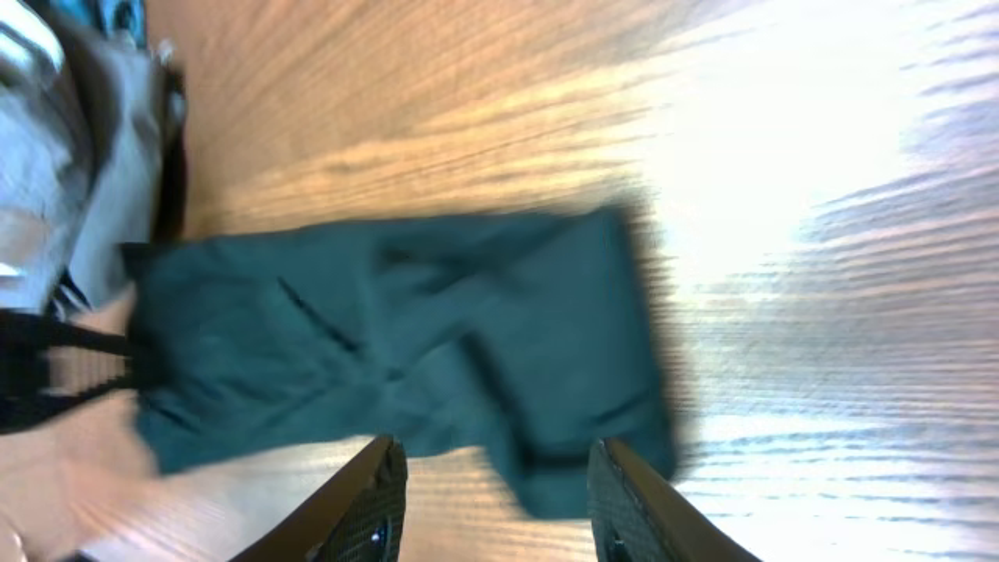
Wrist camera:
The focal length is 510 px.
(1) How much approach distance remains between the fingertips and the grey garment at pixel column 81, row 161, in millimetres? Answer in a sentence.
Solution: Along where the gripper points, the separation between its tips and the grey garment at pixel column 81, row 161 is 312 millimetres.
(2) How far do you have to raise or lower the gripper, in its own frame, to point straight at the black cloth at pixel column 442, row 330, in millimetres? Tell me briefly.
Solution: Move 71 millimetres down.
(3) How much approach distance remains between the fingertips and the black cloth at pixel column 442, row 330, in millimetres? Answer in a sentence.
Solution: Along where the gripper points, the separation between its tips and the black cloth at pixel column 442, row 330 is 171 millimetres.
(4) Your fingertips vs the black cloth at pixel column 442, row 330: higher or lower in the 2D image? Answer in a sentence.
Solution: The fingertips are lower in the 2D image.
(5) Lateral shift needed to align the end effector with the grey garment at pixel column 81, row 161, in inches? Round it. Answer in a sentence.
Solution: Relative to the jaws, the side-to-side position of the grey garment at pixel column 81, row 161 is 13 inches to the left.
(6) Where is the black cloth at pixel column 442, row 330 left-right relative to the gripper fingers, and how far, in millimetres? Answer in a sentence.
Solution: The sideways correction needed to align the end effector with the black cloth at pixel column 442, row 330 is 30 millimetres to the left.
